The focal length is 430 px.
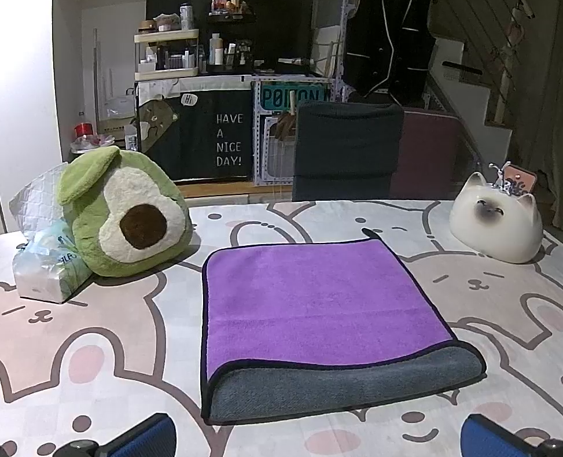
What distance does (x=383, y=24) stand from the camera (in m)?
2.00

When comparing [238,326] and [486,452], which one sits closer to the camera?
[486,452]

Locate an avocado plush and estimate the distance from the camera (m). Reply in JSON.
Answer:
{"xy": [122, 219], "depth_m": 0.557}

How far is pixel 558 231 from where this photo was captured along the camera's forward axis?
2686mm

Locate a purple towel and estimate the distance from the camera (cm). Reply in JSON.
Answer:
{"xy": [313, 306], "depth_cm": 52.2}

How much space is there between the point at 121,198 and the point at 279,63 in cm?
205.4

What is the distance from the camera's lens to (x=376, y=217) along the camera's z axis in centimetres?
78.9

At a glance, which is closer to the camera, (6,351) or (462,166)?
(6,351)

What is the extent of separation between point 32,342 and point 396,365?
1.404 ft

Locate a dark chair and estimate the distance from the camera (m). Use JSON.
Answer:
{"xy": [348, 150], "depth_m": 1.447}

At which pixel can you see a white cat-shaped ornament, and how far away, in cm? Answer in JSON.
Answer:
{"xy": [496, 225], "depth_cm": 65.1}

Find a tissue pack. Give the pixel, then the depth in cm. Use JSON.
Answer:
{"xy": [41, 271], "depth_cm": 50.7}

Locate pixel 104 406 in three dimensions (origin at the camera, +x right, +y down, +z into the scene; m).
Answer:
(-0.177, 0.165, 0.370)

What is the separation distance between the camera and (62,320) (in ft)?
1.61

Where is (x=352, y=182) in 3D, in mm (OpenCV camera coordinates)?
(245, -166, 1512)

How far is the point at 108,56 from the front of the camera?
228.5cm

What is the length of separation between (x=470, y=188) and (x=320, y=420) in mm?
520

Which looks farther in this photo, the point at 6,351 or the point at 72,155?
the point at 72,155

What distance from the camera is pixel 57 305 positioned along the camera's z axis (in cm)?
52.0

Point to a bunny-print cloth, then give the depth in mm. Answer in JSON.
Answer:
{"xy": [29, 358], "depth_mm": 426}

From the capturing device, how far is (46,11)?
169.7cm

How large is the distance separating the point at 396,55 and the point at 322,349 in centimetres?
200.2

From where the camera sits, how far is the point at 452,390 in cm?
40.1
